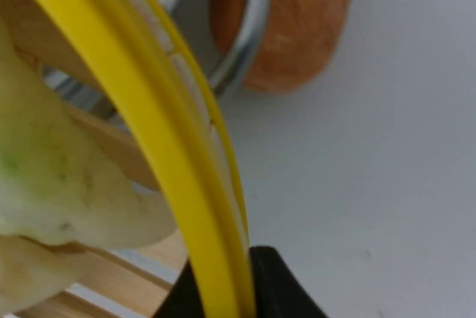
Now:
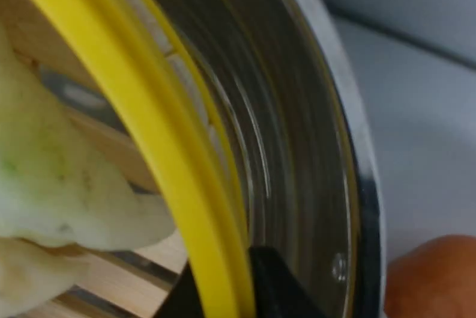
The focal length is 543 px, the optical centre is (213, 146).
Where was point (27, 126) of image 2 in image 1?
moved
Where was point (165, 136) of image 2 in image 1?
moved
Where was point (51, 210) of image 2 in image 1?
moved
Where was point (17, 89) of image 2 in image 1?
moved
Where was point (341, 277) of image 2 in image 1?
out of view
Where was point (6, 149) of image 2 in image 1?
moved
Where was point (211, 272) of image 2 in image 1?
moved
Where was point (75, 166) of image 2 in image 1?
moved
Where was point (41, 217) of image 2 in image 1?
moved
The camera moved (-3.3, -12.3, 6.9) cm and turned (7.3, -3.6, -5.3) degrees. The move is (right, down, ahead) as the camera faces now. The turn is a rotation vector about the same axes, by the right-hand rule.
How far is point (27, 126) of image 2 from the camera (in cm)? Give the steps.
Same point in image 1: it moved, so can't triangulate
Estimated depth ≈ 12.0 cm
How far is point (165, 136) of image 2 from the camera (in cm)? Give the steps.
Same point in image 1: it moved, so can't triangulate
Estimated depth ≈ 7.2 cm
